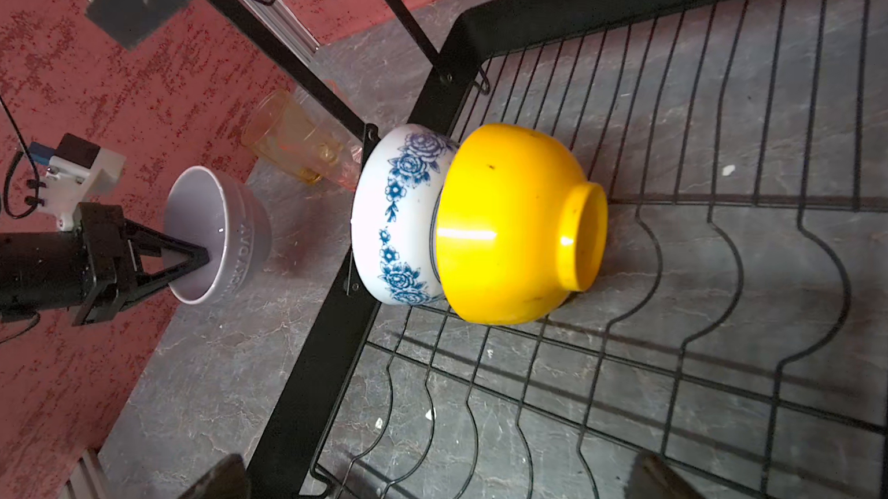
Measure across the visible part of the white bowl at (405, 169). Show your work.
Actual span: about 10.3 cm
Edge pixels: (392, 303), (408, 124)
Span in the image = sqrt((408 - 392)^2 + (303 - 124)^2) = 180 px
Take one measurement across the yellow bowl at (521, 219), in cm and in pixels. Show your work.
Actual span: about 9.2 cm
Edge pixels: (504, 324), (537, 132)
Span in the image = sqrt((537 - 504)^2 + (324 - 132)^2) = 195 px
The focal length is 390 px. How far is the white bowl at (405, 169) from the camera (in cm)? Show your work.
Distance = focal length * actual span / span in the image = 390 * 10.3 / 180 = 22.3 cm
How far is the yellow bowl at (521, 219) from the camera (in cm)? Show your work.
Distance = focal length * actual span / span in the image = 390 * 9.2 / 195 = 18.4 cm
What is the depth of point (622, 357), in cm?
22.2
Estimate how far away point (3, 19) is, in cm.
47.9
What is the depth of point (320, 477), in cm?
29.0
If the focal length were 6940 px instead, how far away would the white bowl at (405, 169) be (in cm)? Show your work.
Distance = focal length * actual span / span in the image = 6940 * 10.3 / 180 = 397.1 cm
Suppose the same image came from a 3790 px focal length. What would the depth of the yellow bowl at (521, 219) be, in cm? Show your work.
Distance = focal length * actual span / span in the image = 3790 * 9.2 / 195 = 178.8 cm
